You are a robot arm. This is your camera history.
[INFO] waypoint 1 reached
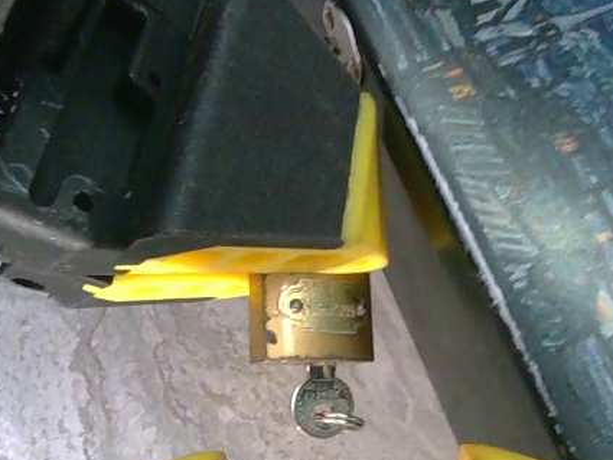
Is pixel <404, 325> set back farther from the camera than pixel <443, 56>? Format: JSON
{"value": true}
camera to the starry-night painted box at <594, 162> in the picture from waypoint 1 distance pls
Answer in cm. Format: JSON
{"value_cm": 11}
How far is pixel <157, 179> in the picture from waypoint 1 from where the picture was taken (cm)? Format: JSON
{"value_cm": 9}
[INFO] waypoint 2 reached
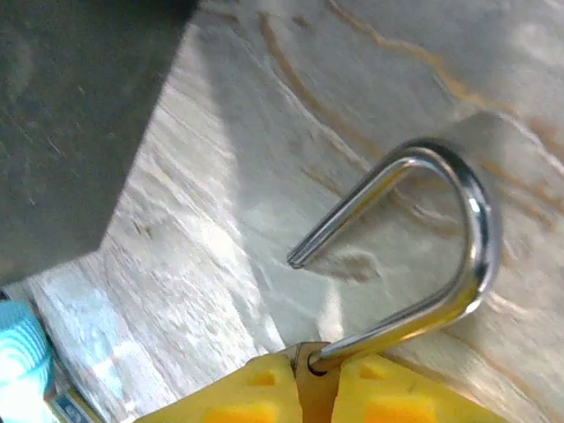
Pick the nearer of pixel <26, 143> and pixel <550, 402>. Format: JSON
{"value": "pixel <550, 402>"}
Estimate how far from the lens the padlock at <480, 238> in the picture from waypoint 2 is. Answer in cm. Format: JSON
{"value_cm": 6}
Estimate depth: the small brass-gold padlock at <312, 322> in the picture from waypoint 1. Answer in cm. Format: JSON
{"value_cm": 12}
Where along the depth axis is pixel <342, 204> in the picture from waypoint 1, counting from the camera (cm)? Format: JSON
{"value_cm": 10}
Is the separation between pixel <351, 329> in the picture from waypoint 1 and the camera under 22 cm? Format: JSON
{"value": true}
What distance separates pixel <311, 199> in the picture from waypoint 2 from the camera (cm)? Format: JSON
{"value_cm": 9}
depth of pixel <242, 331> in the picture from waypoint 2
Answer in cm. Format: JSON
{"value_cm": 13}
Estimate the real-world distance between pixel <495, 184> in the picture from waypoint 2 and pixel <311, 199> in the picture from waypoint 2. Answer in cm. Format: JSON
{"value_cm": 4}
